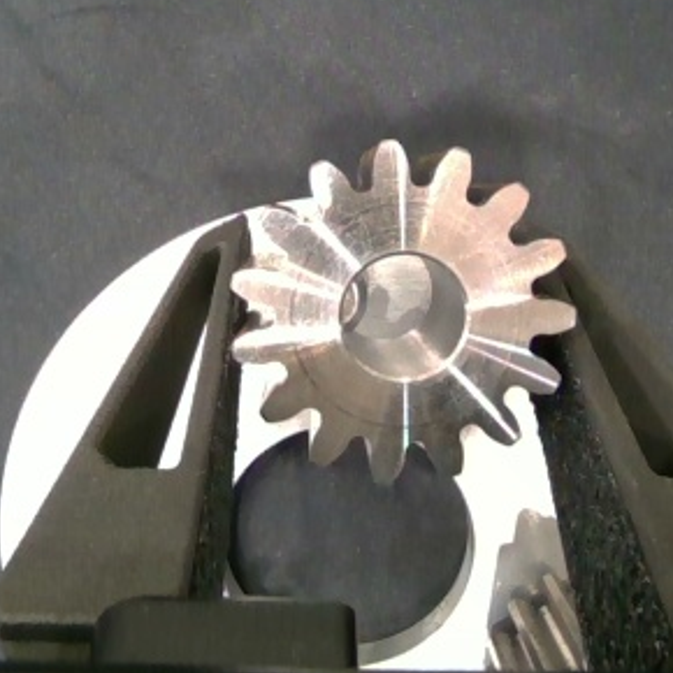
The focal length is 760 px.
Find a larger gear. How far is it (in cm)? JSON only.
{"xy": [425, 360], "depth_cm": 9.7}
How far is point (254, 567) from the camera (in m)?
0.155
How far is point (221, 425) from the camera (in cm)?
8.8
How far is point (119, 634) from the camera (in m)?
0.061
